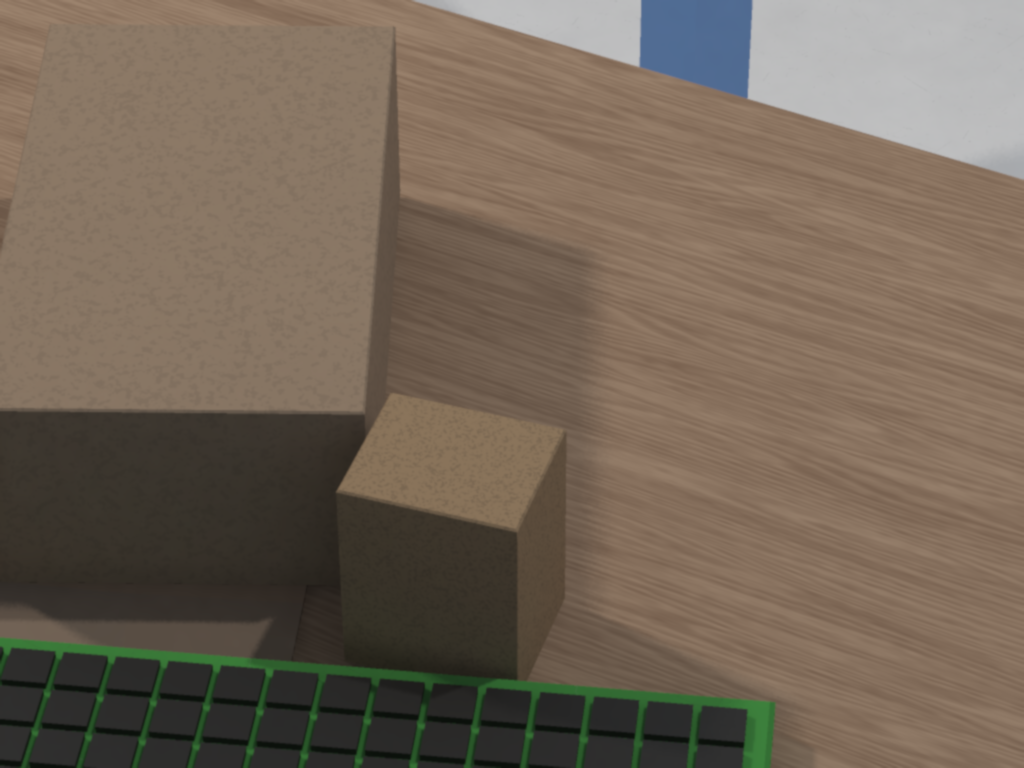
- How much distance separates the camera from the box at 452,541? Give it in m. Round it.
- Approx. 1.2 m
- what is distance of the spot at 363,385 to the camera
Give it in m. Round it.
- Approx. 1.2 m
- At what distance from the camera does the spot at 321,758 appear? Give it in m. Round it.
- Approx. 1.2 m
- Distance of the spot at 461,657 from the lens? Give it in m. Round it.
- Approx. 1.2 m
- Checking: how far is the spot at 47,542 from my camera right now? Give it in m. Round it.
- Approx. 1.2 m
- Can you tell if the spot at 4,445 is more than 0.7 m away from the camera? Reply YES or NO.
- YES
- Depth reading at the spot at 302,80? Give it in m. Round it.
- Approx. 1.4 m
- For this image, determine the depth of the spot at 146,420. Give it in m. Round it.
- Approx. 1.2 m
